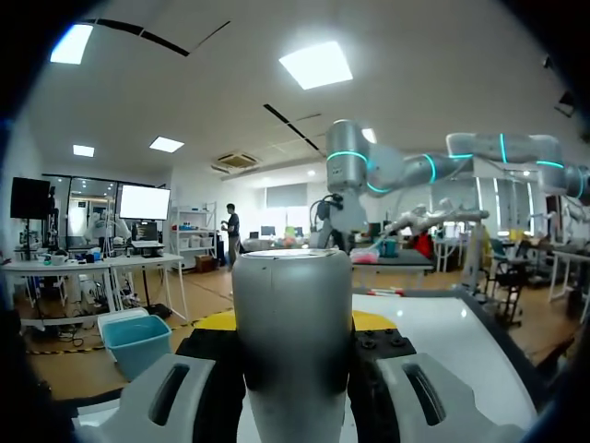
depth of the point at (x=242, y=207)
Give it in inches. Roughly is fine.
224 inches

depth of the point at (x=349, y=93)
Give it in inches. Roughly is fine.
75 inches

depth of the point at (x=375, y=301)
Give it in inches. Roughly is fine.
25 inches

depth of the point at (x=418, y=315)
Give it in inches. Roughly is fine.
19 inches

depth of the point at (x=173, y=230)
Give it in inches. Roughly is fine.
154 inches

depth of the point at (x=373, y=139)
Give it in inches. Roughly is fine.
122 inches

